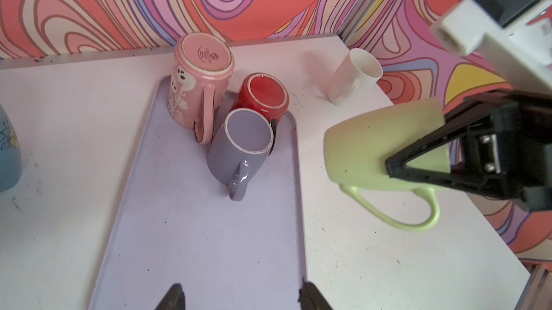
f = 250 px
<question>Taking error as where the robot ended minus where it should be, in image x increasing rightward: if it should be at the pale green mug @ (372, 145) but ended at the red mug @ (265, 96), is the error negative or positive?
a) positive
b) negative</question>
<answer>b</answer>
<question>If rows were numbered upward starting from the bottom edge, which of the lavender mug @ (241, 145) or the red mug @ (265, 96) would be in a higher-numbered row?
a) the lavender mug
b) the red mug</question>
<answer>b</answer>
<question>If a cursor that belongs on the lavender mug @ (241, 145) sat on the pale green mug @ (372, 145) instead, which way would it be off, left or right?
a) left
b) right</question>
<answer>b</answer>
<question>If a torch held at the camera lights two identical objects, which ends up lit more weakly, the pale green mug @ (372, 145) or the pink mug @ (201, 91)?
a) the pink mug
b) the pale green mug</question>
<answer>a</answer>
